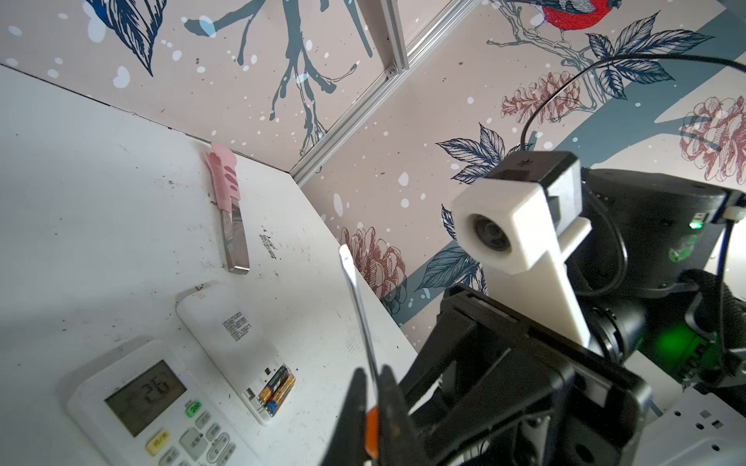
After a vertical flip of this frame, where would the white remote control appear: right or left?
Left.
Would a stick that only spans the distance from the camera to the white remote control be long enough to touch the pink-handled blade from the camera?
No.
